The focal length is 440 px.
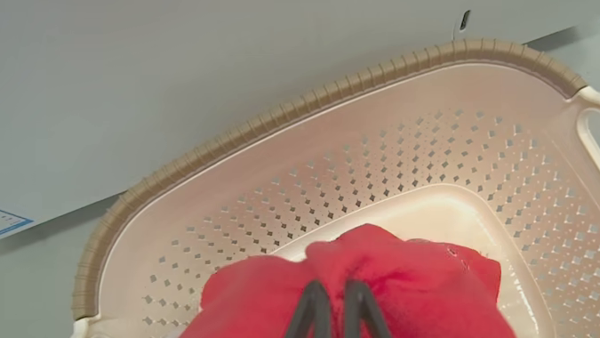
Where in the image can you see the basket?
(331, 94)

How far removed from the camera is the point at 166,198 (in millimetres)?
219

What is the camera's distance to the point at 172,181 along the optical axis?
0.217m

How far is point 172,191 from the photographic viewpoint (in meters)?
0.218

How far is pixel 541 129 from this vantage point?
0.224 m

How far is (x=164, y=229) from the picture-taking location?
9.09 inches

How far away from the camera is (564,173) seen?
0.222 metres

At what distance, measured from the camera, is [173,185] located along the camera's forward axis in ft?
0.716

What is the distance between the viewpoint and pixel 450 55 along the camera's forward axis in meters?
0.216
